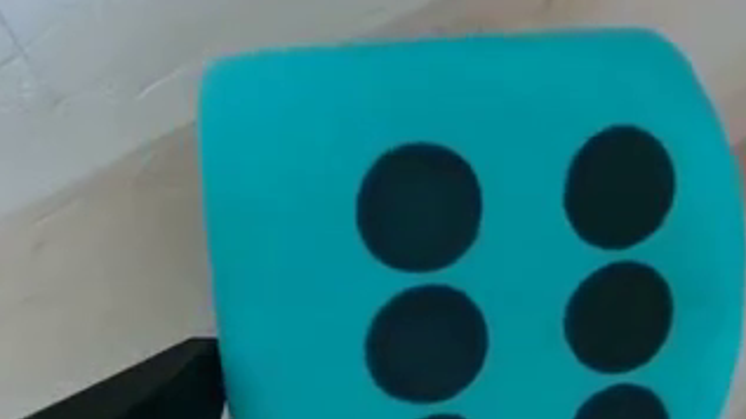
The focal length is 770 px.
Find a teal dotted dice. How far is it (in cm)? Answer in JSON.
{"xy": [476, 297], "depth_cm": 11.1}
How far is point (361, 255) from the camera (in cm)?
10.5
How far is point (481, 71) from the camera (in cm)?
10.6
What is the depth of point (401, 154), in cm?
10.3
